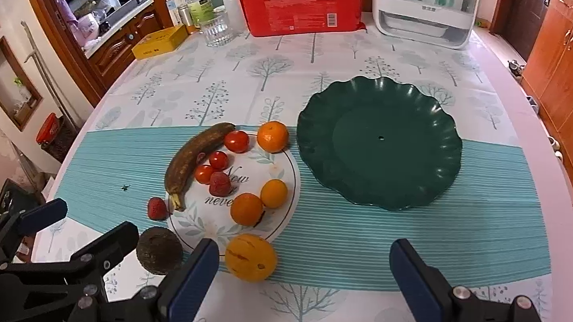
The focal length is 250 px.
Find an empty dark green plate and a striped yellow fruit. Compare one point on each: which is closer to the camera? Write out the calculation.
Empty dark green plate: at (379, 146), depth ≈ 33.2 cm
Striped yellow fruit: at (250, 258), depth ≈ 22.6 cm
Depths: 22.6 < 33.2
Closer to the camera: striped yellow fruit
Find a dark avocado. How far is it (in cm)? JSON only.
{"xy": [159, 250], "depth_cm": 23.2}
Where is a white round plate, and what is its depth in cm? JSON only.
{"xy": [279, 219], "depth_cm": 29.9}
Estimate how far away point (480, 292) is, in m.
0.216
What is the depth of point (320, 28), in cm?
53.2
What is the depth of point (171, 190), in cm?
31.2
